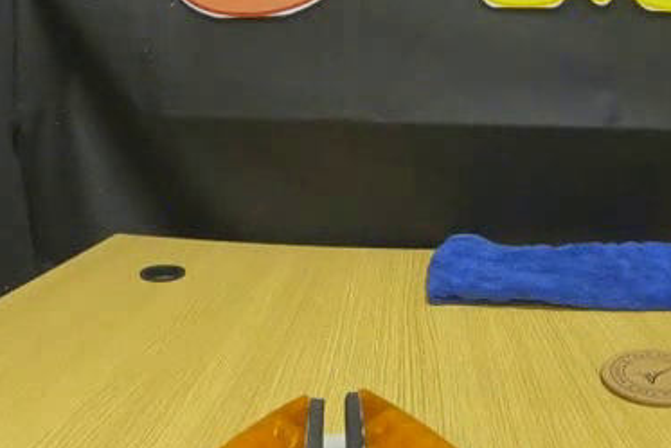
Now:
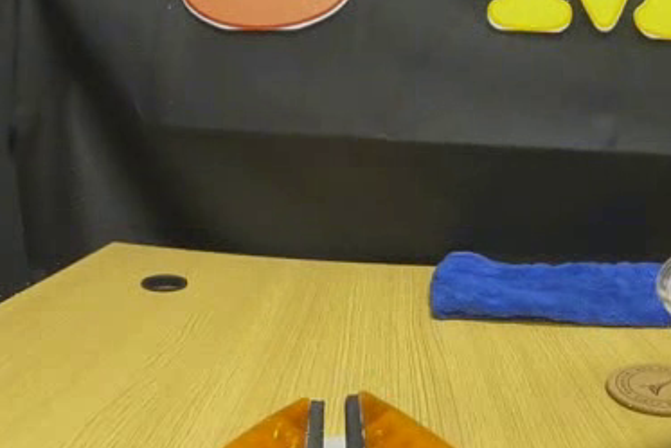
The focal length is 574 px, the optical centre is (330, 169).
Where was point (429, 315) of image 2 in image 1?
[424, 301]
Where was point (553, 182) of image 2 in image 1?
[554, 162]
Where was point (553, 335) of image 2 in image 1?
[552, 319]
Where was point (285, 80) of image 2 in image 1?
[279, 66]
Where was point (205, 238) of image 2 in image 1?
[208, 227]
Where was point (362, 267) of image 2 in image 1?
[361, 252]
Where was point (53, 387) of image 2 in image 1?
[45, 379]
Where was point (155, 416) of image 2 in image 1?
[142, 406]
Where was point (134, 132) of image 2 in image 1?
[133, 124]
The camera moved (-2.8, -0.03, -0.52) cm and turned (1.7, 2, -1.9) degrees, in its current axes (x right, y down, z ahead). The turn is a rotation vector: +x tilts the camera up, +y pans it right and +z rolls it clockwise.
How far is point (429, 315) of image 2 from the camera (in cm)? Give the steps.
Match in image 1: (424, 301)
Lens distortion: too large to triangulate
Estimated depth ~ 54.6 cm
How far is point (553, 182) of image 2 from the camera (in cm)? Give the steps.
Match in image 1: (554, 162)
Lens distortion: too large to triangulate
Estimated depth ~ 66.8 cm
